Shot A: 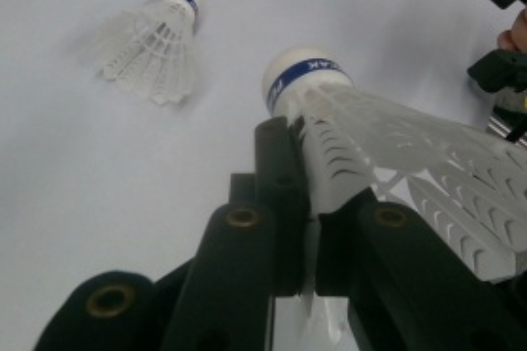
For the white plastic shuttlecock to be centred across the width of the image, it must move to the right.
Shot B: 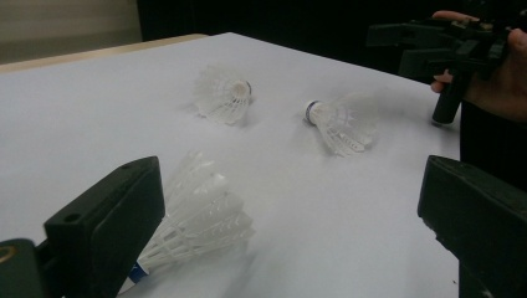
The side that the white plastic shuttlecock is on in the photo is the right.
